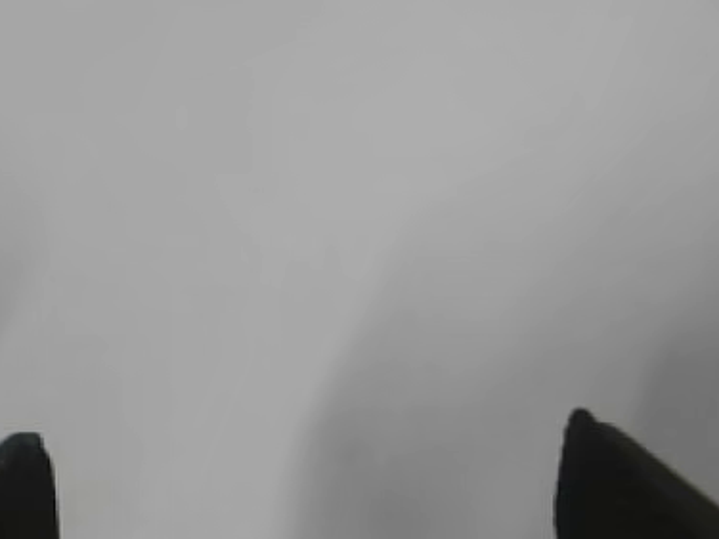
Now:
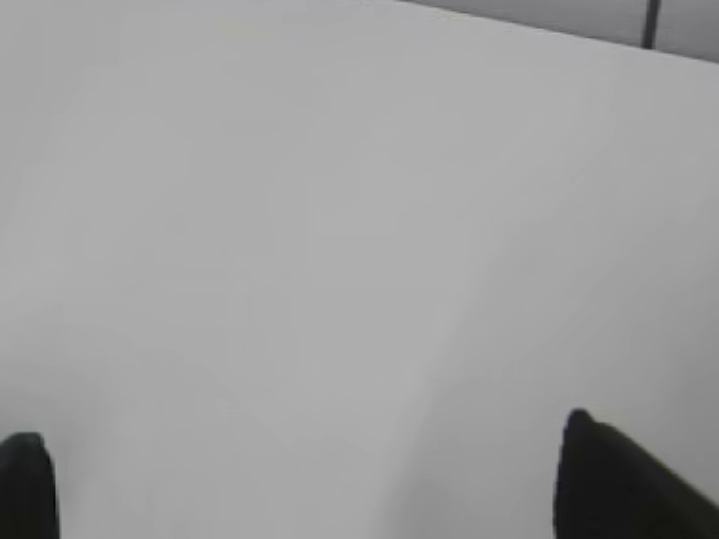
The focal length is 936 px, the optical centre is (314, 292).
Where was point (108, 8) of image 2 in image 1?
out of view
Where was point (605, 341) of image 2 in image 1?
[701, 127]
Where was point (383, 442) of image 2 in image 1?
[400, 261]
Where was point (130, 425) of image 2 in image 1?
[85, 242]
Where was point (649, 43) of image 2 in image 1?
out of view
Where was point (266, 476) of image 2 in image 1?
[251, 304]
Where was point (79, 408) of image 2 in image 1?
[22, 221]
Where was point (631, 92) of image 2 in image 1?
out of view
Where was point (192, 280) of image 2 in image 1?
[163, 63]
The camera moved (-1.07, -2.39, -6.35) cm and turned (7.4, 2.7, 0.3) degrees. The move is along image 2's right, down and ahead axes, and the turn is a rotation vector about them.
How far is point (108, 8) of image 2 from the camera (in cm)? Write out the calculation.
Match in image 1: out of view, so can't triangulate
Depth by eye ≈ 38.3 cm
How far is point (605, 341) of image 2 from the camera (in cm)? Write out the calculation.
Match in image 1: (701, 127)
Lens distortion: small
Corrected for the turn = (701, 127) rotated by (-7.4, -2.7, -0.3) degrees = (645, 250)
Disparity in y = 250 - 341 = -91 px
Pixels from centre = 250 - 292 = -42 px
Depth = (focal length * move down - pixels from centre * move ahead) / disparity = (936 * (-2.39) - (-42) * (-6.35)) / (-91) = (-2237.04 - 266.7) / (-91) = -2503.74 / (-91) = 27.5 cm
